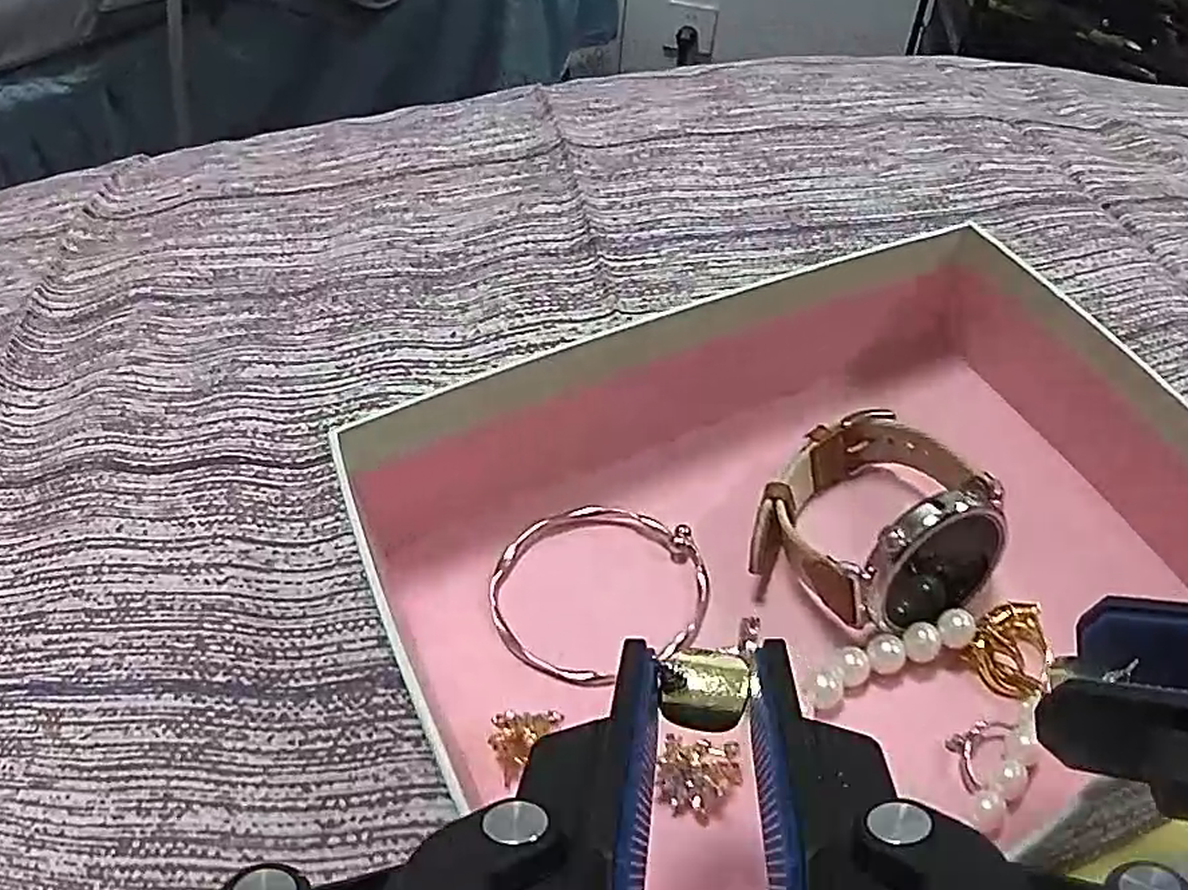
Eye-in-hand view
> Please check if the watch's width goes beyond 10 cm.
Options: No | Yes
No
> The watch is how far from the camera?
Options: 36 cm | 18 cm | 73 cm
18 cm
